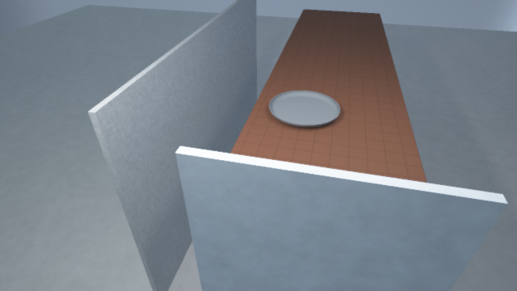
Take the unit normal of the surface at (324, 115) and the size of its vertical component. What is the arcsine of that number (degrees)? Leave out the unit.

90

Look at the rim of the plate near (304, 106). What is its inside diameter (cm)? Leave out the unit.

22.8

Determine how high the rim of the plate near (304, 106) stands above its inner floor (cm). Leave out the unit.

1.6

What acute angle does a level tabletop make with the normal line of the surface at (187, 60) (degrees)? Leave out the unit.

0

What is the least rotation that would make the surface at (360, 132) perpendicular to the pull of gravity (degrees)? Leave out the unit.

0

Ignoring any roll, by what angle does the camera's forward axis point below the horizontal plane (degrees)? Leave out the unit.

36

